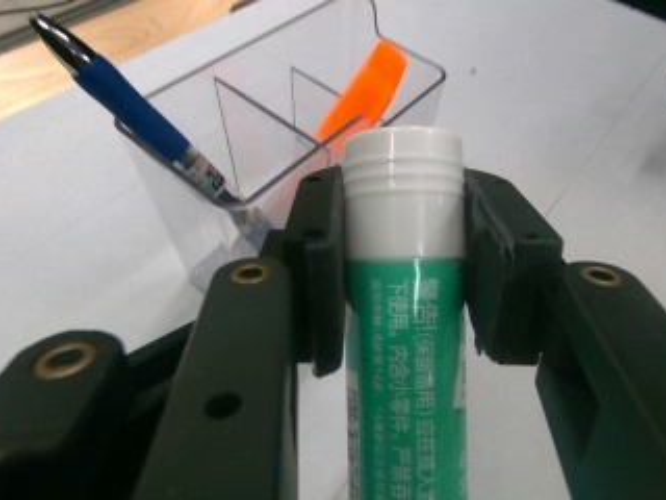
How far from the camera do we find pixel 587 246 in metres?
0.254

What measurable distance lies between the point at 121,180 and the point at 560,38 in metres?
0.373

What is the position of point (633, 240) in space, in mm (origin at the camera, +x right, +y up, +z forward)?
(182, 6, 258)

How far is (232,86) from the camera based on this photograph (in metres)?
0.185

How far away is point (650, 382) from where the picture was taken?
0.165 feet

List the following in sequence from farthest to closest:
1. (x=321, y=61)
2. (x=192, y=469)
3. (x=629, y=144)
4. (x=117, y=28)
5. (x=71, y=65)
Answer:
(x=117, y=28) > (x=629, y=144) > (x=321, y=61) > (x=71, y=65) > (x=192, y=469)

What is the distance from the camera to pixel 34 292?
0.232 m

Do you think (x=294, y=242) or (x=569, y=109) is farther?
(x=569, y=109)

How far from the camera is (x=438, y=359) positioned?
0.078m

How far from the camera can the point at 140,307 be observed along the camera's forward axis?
22.8cm

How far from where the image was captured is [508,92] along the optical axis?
13.19 inches

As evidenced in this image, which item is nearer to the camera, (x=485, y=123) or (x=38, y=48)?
(x=485, y=123)

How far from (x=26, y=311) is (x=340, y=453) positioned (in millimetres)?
163

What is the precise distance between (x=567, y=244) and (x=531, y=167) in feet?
0.206

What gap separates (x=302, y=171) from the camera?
0.149 meters

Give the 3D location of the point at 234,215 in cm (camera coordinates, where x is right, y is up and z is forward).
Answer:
(-2.9, 1.0, 14.0)

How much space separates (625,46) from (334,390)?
400 mm

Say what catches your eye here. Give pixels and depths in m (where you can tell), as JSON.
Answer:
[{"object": "glue stick", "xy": [404, 313], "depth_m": 0.079}, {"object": "blue pen", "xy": [130, 109], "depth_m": 0.148}, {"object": "orange marker", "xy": [367, 88], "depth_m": 0.166}, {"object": "clear plastic organizer", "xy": [244, 126]}]
